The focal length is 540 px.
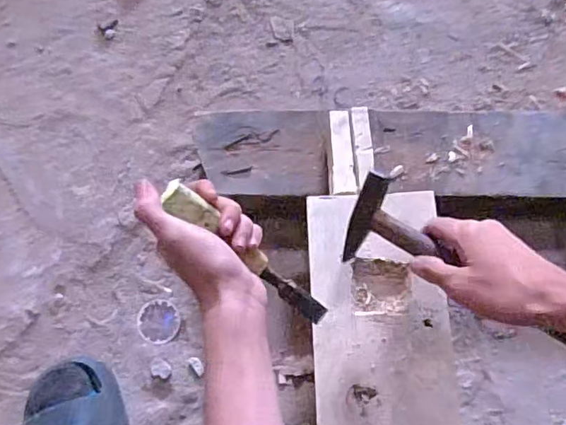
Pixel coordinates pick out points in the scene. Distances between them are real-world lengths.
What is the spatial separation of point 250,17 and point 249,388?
0.598 metres

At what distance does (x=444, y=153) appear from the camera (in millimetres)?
643

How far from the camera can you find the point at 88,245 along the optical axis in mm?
702

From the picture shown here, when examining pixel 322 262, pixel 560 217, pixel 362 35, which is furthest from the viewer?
pixel 362 35

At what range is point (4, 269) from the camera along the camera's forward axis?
2.244ft

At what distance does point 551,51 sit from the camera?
29.95 inches

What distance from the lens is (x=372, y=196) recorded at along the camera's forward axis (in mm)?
477

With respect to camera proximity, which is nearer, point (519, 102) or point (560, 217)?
point (560, 217)

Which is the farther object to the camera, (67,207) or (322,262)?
(67,207)

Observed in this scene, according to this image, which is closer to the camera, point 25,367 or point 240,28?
point 25,367

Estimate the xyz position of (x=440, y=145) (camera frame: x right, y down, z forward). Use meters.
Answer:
(0.190, -0.081, 0.645)

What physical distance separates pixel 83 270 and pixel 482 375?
50.8cm

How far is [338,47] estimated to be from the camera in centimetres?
78.1

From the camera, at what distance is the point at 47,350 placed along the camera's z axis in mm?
677

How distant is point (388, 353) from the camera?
52.4 cm

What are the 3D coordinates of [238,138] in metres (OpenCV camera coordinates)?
(-0.054, -0.089, 0.653)

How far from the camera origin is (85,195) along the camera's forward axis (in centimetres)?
71.0

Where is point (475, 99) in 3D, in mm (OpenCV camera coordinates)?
(270, -158, 744)

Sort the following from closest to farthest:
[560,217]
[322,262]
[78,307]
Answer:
[322,262] < [560,217] < [78,307]

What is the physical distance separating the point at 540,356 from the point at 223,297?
1.454 feet

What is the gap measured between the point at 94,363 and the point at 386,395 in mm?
335

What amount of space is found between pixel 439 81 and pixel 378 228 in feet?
1.188

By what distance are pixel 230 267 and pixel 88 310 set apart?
365mm
